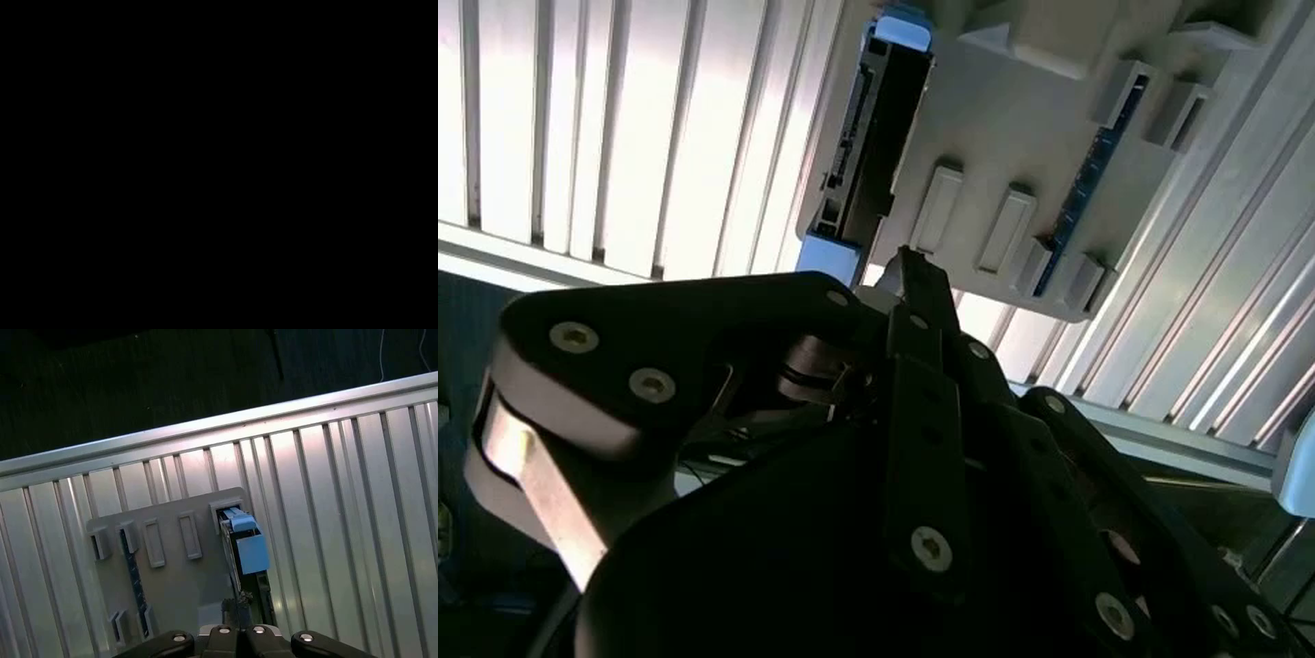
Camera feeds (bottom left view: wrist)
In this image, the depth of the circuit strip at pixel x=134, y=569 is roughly 13.1 inches.
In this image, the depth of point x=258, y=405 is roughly 45.0 inches.
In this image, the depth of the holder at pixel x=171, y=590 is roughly 13.6 inches.
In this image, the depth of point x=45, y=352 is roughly 43.5 inches.
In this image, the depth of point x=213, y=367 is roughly 44.7 inches.
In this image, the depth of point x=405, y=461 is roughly 14.1 inches.
